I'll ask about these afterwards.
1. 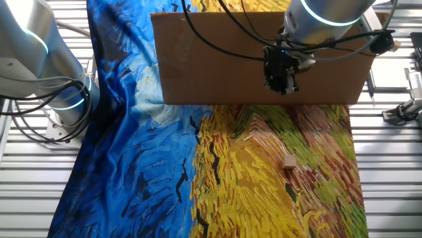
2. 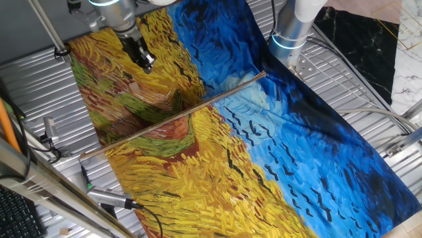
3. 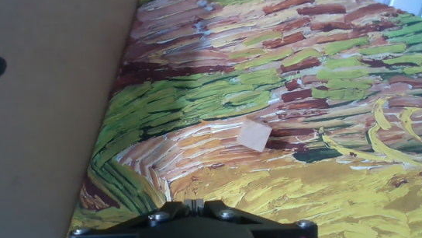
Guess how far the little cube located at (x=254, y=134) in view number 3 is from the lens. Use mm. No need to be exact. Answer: ~396 millimetres
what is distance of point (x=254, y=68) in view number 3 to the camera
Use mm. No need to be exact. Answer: ~418 millimetres
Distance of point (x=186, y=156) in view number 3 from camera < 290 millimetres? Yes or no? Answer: no
